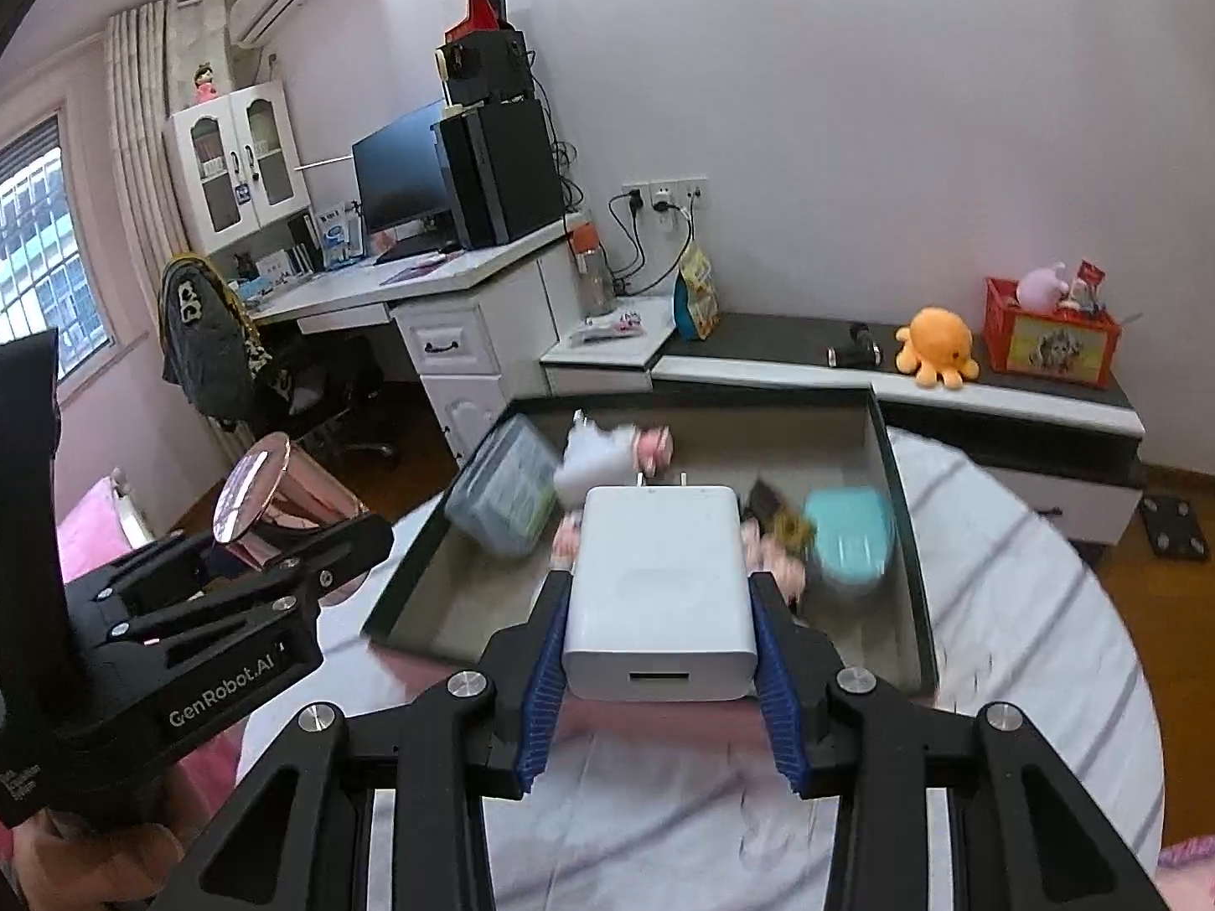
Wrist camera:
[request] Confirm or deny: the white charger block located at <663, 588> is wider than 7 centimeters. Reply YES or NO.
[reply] NO
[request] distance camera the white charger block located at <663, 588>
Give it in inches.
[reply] 4.3 inches
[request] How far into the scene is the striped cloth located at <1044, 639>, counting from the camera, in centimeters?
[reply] 21.7 centimeters
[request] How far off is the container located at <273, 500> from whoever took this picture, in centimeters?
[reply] 12.9 centimeters
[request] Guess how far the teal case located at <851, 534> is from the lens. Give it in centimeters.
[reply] 26.4 centimeters
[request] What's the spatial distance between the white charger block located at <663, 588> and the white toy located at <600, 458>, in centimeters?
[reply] 22.5 centimeters
